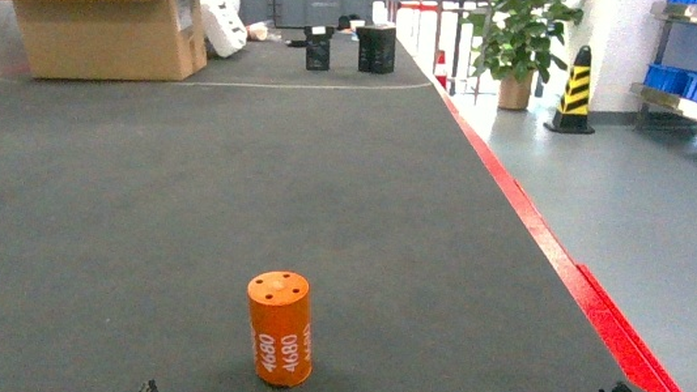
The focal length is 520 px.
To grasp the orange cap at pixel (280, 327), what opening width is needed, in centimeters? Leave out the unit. 4.2
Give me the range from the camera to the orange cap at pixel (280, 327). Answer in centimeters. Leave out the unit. 36.7
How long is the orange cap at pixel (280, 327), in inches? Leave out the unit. 3.5
